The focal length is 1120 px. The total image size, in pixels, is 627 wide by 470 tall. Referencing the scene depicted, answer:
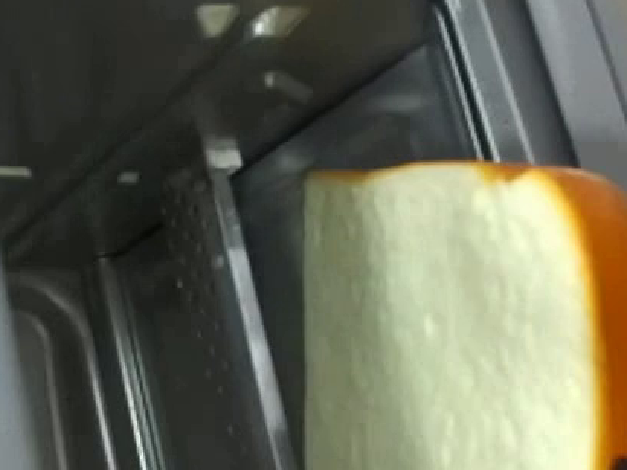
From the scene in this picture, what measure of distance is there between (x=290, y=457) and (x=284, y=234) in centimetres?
7.4

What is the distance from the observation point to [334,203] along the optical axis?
1.034 feet

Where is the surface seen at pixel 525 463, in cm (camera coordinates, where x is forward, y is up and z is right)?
(24.0, -4.7, 4.3)

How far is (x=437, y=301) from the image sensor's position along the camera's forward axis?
269 millimetres

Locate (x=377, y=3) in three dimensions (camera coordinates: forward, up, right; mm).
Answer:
(303, 59, 15)

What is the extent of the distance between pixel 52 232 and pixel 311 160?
0.102m

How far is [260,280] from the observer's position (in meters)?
0.372

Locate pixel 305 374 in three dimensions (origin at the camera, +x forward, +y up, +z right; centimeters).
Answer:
(34.5, -4.3, -0.2)

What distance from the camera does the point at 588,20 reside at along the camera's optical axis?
0.295 m

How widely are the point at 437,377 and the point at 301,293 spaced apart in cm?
9.7

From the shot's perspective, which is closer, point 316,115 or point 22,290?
point 316,115

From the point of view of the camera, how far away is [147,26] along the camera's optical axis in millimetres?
282

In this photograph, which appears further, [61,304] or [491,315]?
[61,304]

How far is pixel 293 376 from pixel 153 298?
0.318 feet

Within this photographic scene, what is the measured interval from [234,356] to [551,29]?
127 millimetres

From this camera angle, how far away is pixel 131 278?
17.27 inches

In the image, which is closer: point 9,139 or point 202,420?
point 9,139

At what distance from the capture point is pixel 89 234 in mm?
412

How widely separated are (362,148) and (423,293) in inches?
3.37

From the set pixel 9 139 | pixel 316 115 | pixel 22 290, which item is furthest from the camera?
pixel 22 290

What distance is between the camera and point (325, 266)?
32.2 centimetres

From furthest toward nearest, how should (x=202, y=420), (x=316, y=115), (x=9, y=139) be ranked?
(x=202, y=420), (x=316, y=115), (x=9, y=139)

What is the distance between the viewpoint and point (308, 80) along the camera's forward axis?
0.336 metres
